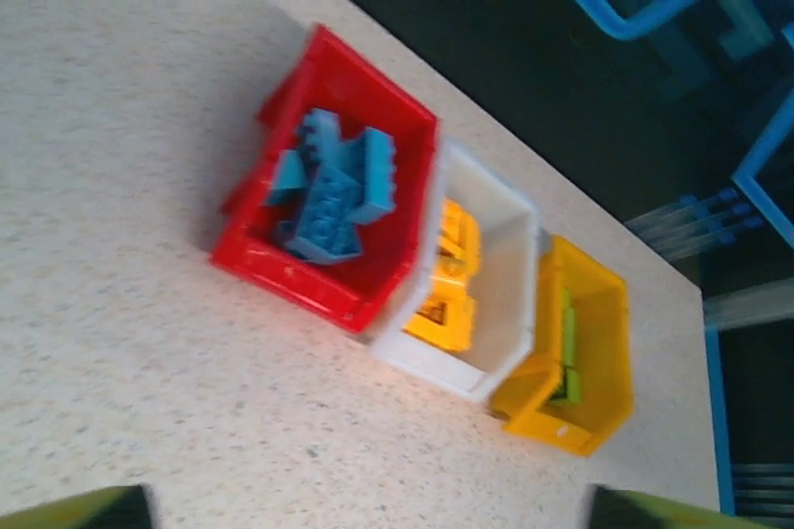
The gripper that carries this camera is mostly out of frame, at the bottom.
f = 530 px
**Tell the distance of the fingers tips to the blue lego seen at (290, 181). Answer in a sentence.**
The gap from the gripper tips to the blue lego seen at (290, 181) is around 31.0 cm.

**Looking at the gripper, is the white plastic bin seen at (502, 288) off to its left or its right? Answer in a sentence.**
Horizontally, the white plastic bin is offset from the gripper to the right.

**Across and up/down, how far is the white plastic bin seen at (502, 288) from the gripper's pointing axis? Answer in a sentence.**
To center the white plastic bin seen at (502, 288) on the tool axis, the gripper moves 11.3 cm right and 10.8 cm down.

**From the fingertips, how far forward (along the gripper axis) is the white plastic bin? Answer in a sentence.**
The fingertips would draw even with the white plastic bin after a forward move of 35.3 cm.

